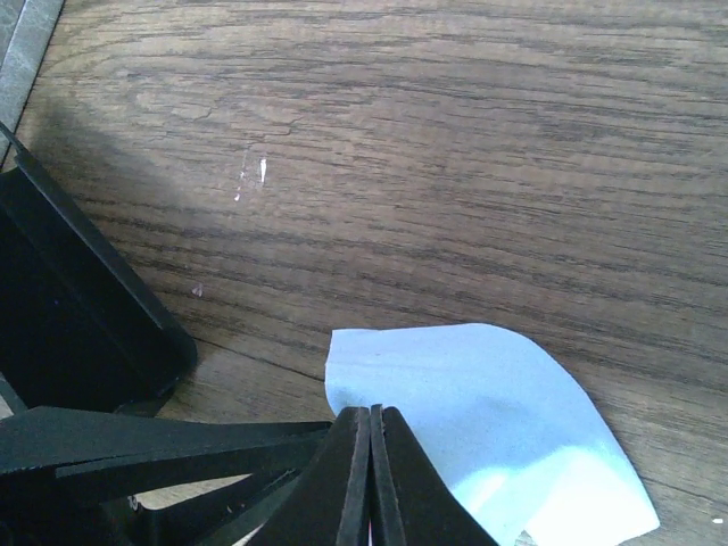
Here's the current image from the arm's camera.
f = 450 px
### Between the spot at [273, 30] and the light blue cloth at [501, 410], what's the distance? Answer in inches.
The vector from the spot at [273, 30] to the light blue cloth at [501, 410] has a length of 7.4 in.

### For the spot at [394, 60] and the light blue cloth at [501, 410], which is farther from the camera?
Of the spot at [394, 60] and the light blue cloth at [501, 410], the more remote from the camera is the spot at [394, 60].

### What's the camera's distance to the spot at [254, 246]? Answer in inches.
In this image, the depth of the spot at [254, 246] is roughly 7.9 in.

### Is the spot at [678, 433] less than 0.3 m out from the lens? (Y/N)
Y

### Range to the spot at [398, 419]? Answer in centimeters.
The spot at [398, 419] is at a depth of 8.5 cm.

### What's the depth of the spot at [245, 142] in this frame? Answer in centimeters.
Relative to the camera, the spot at [245, 142] sits at a depth of 20.4 cm.

